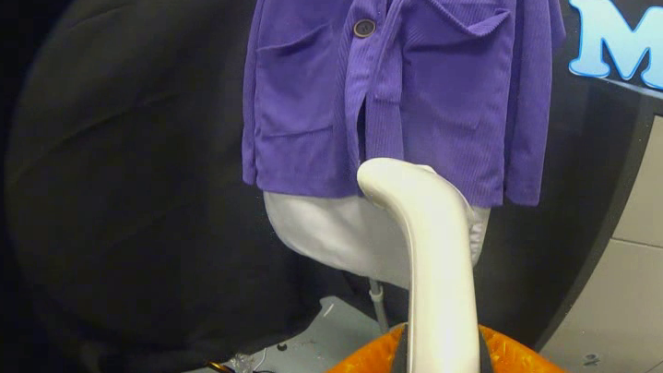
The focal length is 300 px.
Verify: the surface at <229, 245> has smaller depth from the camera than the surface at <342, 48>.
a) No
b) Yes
a

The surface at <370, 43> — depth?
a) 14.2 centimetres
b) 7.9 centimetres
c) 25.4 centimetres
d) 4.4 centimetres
c

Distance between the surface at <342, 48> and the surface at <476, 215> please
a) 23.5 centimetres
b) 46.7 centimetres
a

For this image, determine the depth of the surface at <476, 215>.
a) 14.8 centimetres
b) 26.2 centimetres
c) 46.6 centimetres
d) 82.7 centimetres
b

